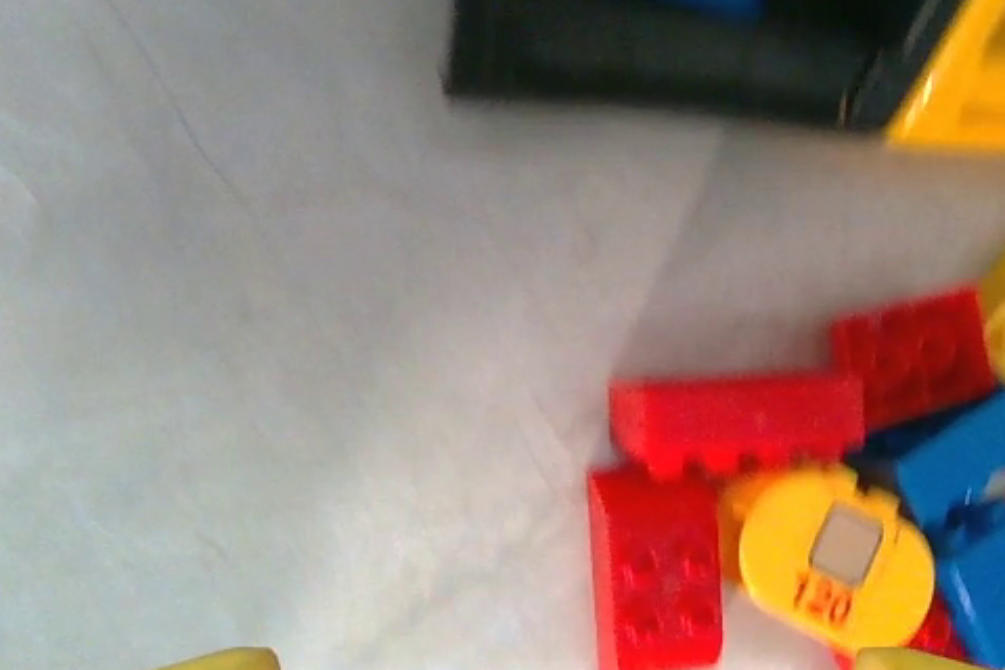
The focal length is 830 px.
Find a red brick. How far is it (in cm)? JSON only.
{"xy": [656, 572], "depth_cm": 22.0}
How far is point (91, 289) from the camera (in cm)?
20.3
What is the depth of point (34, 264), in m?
0.200
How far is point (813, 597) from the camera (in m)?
0.221
